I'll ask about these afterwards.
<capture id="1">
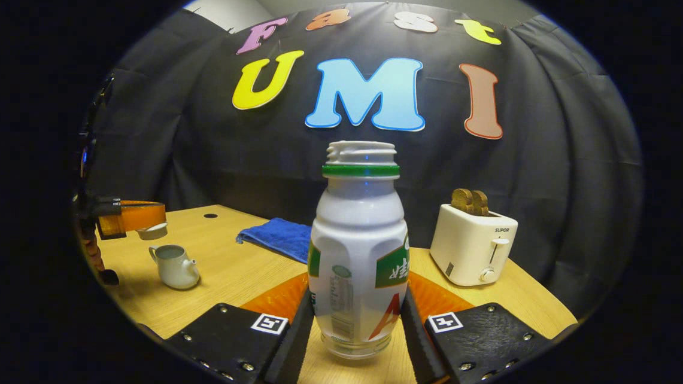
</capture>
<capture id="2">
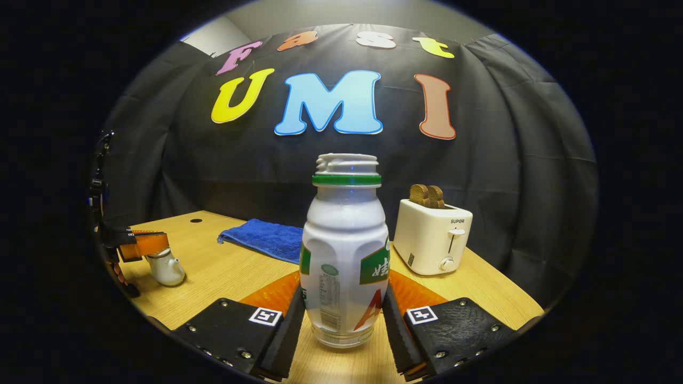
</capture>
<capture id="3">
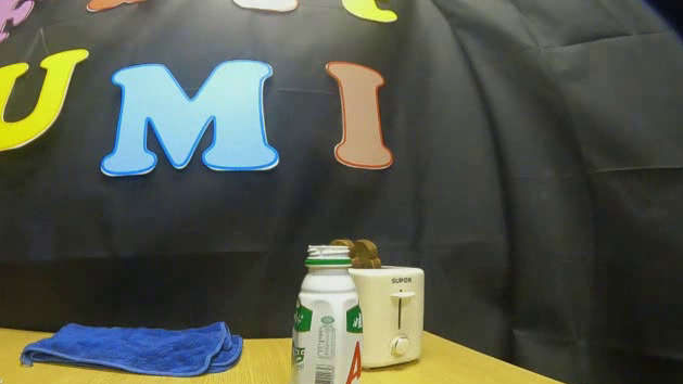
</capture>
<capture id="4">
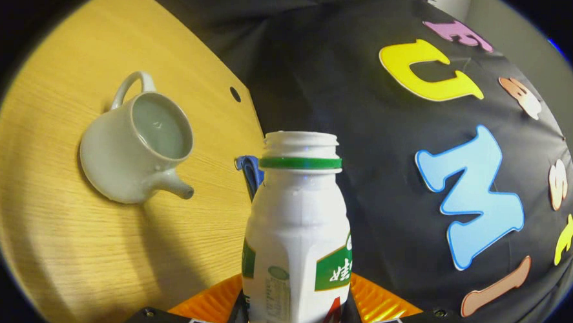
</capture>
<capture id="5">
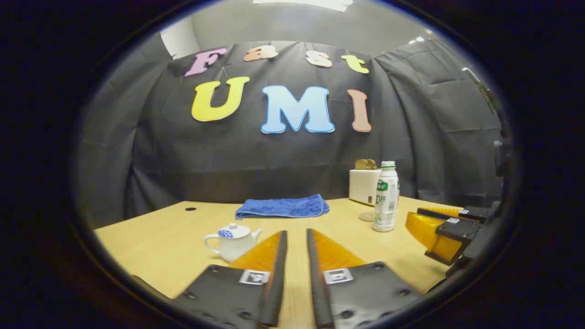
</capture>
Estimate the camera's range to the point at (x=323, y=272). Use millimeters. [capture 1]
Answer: It's 88 millimeters away.
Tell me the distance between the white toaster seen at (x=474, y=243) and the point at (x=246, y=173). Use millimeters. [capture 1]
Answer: About 695 millimeters apart.
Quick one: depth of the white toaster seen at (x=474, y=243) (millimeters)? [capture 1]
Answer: The depth is 264 millimeters.
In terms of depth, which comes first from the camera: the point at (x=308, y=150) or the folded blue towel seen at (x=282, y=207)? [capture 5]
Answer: It's the folded blue towel seen at (x=282, y=207).
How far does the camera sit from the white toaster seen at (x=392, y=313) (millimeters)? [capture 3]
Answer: 463 millimeters or so.
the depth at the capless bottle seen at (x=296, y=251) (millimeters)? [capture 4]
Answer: The camera is 75 millimeters from the capless bottle seen at (x=296, y=251).
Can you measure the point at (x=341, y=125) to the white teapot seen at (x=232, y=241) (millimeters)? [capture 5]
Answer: They're about 783 millimeters apart.
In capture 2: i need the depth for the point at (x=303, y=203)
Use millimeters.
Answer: The depth is 532 millimeters.
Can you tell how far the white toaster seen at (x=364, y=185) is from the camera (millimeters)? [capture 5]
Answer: Depth: 595 millimeters.
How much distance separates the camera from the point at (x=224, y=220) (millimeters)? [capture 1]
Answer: 581 millimeters or so.
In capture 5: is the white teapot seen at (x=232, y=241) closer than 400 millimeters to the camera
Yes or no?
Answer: yes
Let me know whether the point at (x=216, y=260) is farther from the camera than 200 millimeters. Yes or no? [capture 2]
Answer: yes
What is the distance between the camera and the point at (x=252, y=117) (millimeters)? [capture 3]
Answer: Depth: 695 millimeters.
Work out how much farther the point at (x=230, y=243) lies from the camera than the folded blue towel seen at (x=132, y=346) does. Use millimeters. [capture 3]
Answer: 236 millimeters behind.
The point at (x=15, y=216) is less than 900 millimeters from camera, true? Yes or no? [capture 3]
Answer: yes
